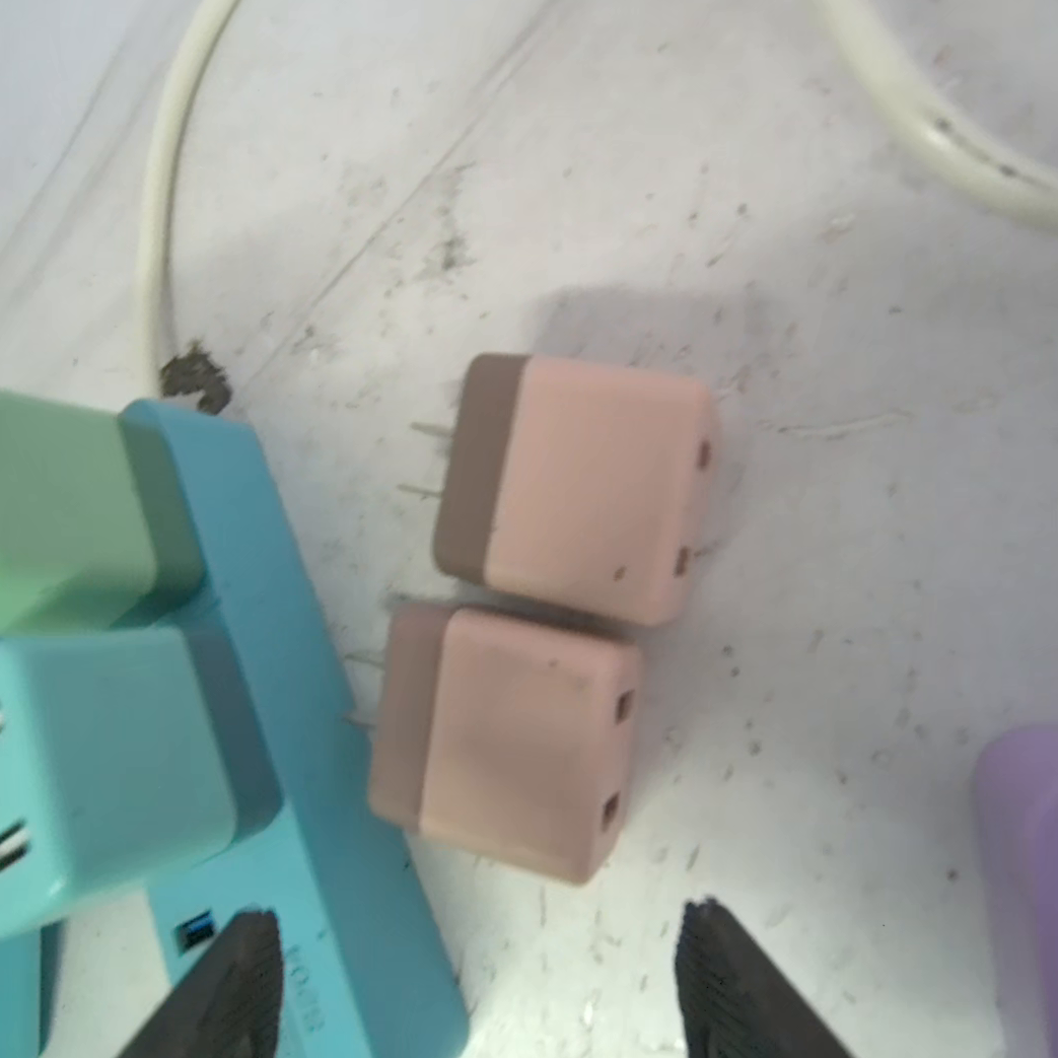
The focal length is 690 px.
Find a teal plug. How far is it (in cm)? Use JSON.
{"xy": [78, 775], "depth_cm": 10.6}
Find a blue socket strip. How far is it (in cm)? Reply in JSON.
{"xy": [326, 856], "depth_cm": 13.9}
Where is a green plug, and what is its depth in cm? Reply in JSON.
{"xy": [14, 511], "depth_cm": 12.0}
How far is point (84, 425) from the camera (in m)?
0.141
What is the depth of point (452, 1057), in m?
0.144
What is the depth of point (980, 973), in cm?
11.0
